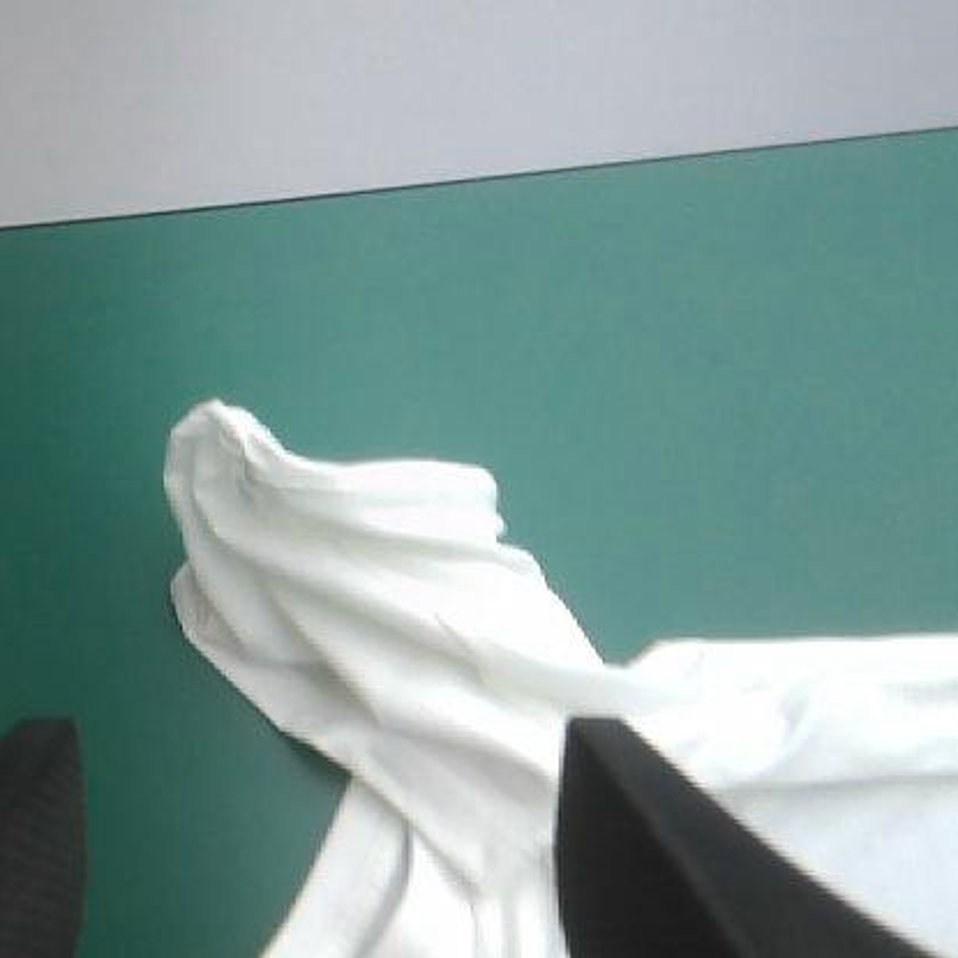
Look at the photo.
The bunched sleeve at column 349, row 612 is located 0.300m from the end effector's fingertips.
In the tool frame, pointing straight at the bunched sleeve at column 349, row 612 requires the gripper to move down.
